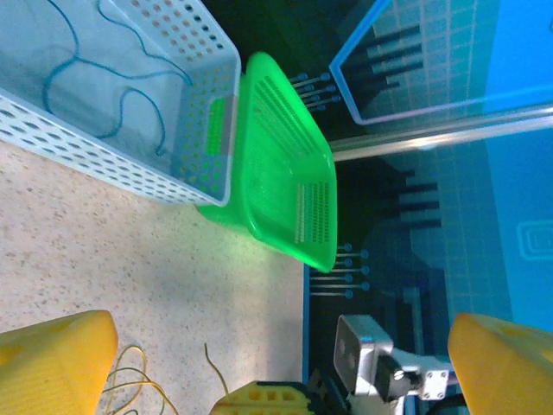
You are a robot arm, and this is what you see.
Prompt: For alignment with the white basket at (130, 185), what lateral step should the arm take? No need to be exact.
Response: Left: 6 in

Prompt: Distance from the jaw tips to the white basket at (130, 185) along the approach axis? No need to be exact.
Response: 9 in

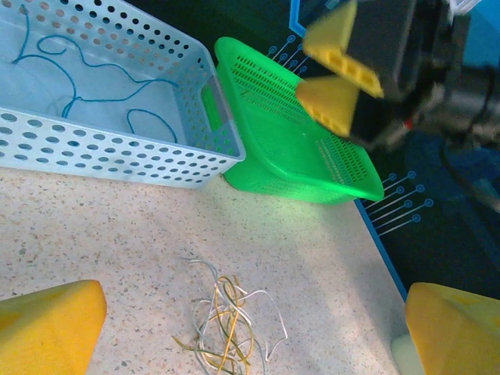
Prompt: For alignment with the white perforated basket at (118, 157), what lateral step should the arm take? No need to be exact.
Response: Left: 5 in

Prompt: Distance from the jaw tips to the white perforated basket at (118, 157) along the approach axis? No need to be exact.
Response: 8 in

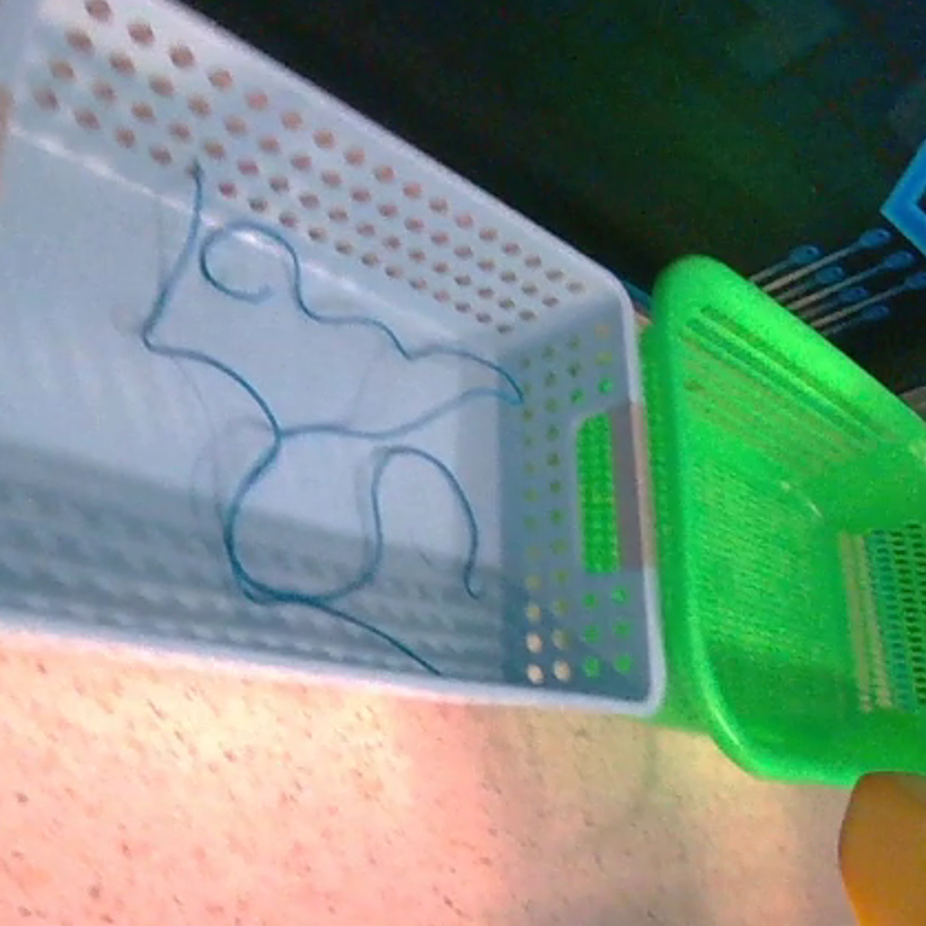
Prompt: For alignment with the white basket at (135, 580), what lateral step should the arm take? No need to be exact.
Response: Left: 4 in

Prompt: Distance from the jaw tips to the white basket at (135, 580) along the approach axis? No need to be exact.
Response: 8 in

